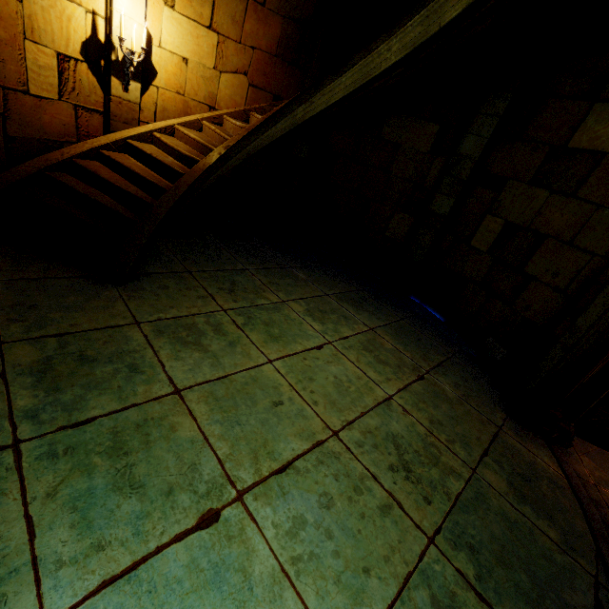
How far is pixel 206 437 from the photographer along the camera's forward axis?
2586mm

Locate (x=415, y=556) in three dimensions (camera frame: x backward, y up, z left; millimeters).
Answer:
(-2314, -1913, -843)

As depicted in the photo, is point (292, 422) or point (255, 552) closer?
point (255, 552)

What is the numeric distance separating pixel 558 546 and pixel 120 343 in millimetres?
4613

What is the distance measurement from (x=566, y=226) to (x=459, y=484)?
166 inches

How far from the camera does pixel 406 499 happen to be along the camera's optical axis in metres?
2.70

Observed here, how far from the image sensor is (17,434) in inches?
84.4

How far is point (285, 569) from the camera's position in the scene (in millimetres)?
1984

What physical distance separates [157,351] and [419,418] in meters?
3.10

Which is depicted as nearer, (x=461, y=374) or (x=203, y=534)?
(x=203, y=534)

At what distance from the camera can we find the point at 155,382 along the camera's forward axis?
2893mm

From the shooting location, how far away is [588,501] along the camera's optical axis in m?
3.36

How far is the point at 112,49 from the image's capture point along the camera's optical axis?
484cm

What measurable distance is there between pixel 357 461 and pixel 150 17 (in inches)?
287

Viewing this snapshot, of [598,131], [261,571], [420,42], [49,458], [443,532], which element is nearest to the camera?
[261,571]

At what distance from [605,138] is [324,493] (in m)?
6.03

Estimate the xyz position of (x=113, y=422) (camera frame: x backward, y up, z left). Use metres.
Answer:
(-2.44, -0.94, 1.53)

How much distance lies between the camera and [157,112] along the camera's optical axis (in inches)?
229

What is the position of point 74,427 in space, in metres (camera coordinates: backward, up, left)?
(-2.31, -0.93, 1.74)

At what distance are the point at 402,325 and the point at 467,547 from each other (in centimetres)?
367

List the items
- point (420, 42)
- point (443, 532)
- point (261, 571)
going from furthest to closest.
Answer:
point (420, 42) > point (443, 532) > point (261, 571)

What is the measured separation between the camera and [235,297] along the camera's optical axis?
4.68 m
